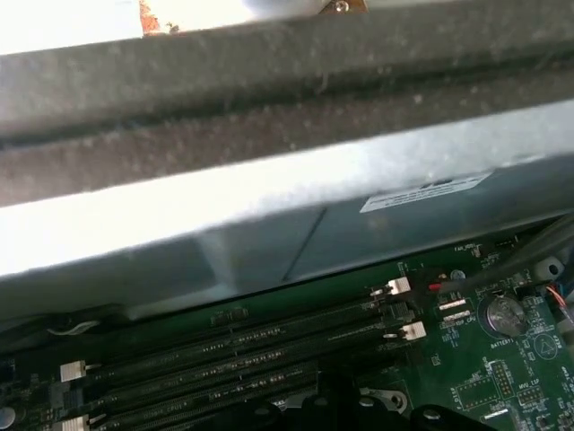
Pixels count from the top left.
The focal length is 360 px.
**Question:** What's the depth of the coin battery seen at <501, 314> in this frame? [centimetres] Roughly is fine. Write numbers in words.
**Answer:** Eighteen centimetres.

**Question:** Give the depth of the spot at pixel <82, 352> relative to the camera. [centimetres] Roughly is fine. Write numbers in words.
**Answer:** Sixteen centimetres.

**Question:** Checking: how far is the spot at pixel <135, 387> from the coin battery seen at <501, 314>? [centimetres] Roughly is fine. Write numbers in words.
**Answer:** Eighteen centimetres.

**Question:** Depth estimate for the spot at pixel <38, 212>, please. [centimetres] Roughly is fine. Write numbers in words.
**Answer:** Three centimetres.

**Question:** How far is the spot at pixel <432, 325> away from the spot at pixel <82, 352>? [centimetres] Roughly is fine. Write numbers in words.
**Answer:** Sixteen centimetres.

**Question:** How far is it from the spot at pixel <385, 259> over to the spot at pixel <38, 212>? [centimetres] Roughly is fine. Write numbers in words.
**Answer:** Seventeen centimetres.

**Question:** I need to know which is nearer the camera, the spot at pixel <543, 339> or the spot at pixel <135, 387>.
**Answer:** The spot at pixel <135, 387>.

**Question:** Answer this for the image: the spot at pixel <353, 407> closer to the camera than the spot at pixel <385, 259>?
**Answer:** Yes.

